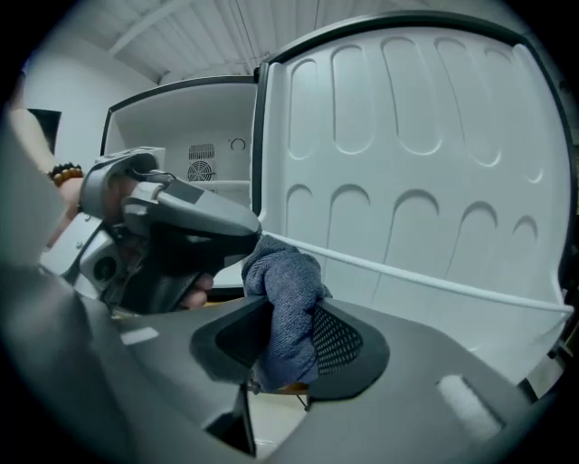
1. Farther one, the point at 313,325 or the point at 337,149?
point at 337,149
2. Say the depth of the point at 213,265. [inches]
4.3
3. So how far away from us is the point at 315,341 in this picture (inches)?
3.3
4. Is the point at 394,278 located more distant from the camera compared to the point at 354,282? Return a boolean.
false
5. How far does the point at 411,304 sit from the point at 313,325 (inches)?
4.0
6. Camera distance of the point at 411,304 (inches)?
3.9
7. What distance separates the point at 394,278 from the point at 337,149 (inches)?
5.5
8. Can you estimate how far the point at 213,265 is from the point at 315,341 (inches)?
4.0
